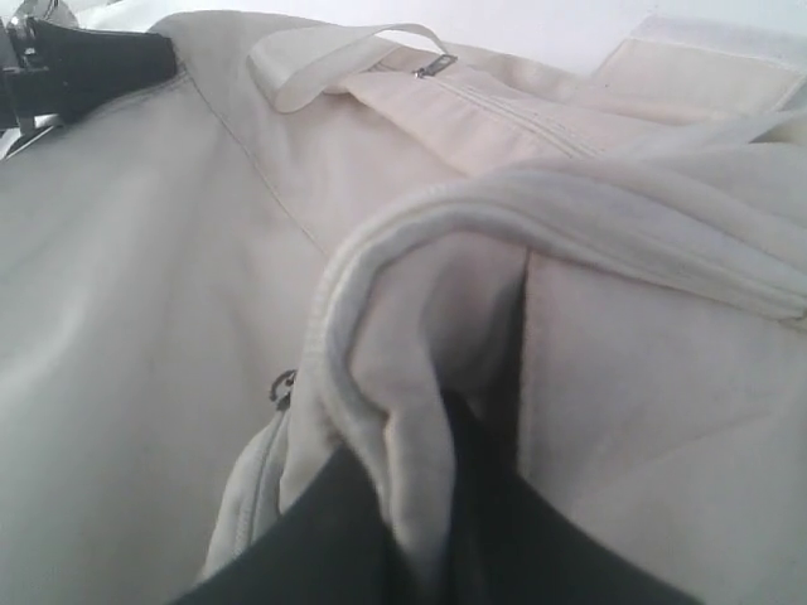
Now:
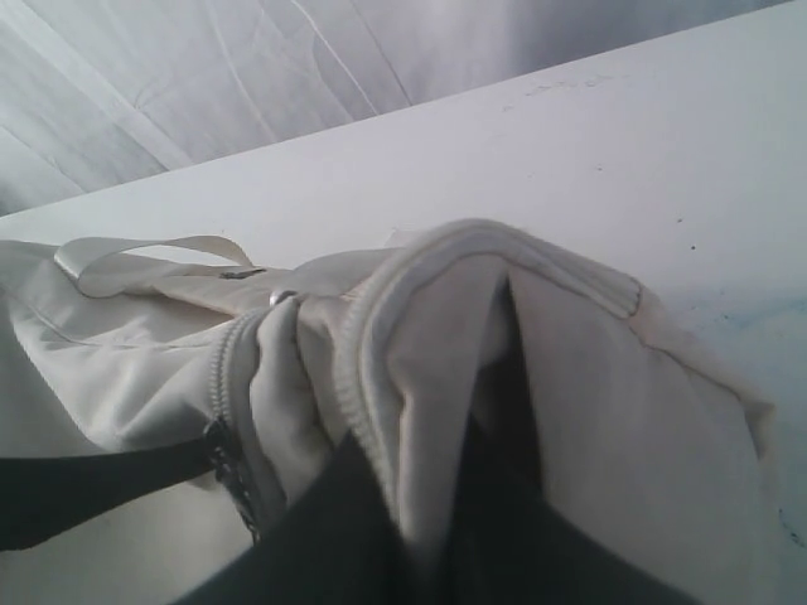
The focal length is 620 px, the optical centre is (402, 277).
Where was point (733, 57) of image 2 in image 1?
out of view
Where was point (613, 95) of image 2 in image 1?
out of view
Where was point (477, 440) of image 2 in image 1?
on the gripper
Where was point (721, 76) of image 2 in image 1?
out of view
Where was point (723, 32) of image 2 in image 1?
out of view
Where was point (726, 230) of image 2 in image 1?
out of view
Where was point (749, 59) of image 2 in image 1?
out of view
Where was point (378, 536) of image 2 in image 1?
on the gripper
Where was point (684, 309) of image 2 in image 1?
out of view
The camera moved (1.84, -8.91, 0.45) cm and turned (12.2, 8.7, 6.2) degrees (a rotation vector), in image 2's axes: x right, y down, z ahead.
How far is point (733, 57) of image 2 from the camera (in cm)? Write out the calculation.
Same point in image 1: out of view, so can't triangulate
Depth: about 45.8 cm
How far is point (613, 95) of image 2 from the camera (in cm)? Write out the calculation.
Same point in image 1: out of view, so can't triangulate
Depth: about 49.5 cm
